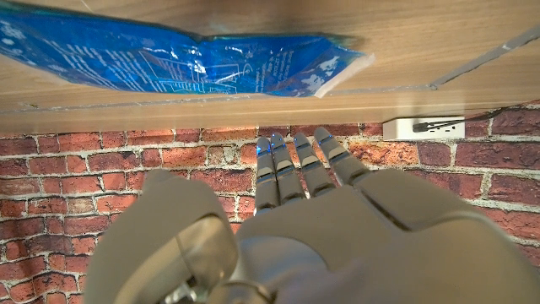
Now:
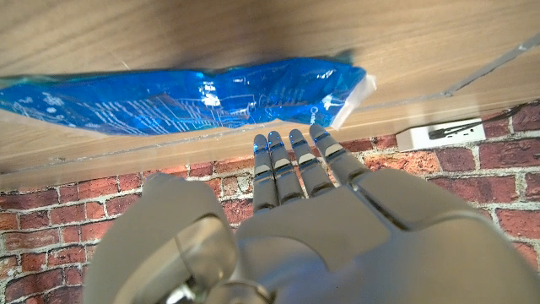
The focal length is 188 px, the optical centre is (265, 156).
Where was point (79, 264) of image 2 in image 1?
[61, 215]
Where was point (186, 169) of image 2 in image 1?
[172, 133]
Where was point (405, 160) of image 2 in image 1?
[387, 149]
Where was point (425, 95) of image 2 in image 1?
[412, 85]
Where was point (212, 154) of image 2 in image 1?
[199, 121]
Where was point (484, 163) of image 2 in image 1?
[459, 160]
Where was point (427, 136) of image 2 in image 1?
[411, 128]
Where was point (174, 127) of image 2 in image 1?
[150, 86]
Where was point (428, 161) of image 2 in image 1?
[408, 153]
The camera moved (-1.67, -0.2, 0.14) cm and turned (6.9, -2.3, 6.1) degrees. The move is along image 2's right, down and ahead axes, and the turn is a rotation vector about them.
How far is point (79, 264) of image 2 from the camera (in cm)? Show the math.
Match in image 1: (61, 215)
Lens distortion: small, but non-square pixels can throw off triangulation
Estimated depth ≈ 66.5 cm
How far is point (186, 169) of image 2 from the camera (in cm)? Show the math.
Match in image 1: (172, 133)
Lens distortion: small
Corrected for the turn = (172, 133) rotated by (-6.9, 2.3, -6.1) degrees = (181, 165)
Parallax in x = 181 - 186 = -5 px, too small to triangulate
Estimated depth ≈ 60.7 cm
